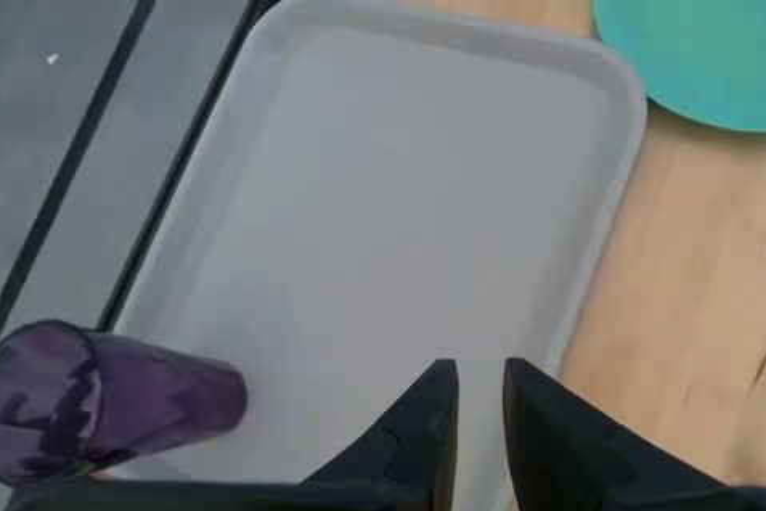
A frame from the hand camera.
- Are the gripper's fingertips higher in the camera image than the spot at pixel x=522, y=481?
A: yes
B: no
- A
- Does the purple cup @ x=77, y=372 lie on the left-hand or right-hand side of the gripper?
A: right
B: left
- B
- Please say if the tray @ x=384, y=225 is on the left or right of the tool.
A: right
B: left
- B
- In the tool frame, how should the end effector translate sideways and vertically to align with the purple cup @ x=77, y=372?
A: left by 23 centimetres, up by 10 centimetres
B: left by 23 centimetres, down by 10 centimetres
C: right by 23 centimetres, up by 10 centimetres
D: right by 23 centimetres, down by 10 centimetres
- B
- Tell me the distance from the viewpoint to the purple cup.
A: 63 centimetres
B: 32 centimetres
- B
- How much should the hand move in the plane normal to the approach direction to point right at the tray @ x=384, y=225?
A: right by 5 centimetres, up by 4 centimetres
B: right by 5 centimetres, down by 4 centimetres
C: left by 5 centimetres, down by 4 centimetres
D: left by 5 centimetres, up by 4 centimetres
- C
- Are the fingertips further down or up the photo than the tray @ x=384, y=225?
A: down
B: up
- A
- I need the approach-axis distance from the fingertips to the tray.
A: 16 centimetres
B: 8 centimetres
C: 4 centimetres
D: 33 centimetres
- D
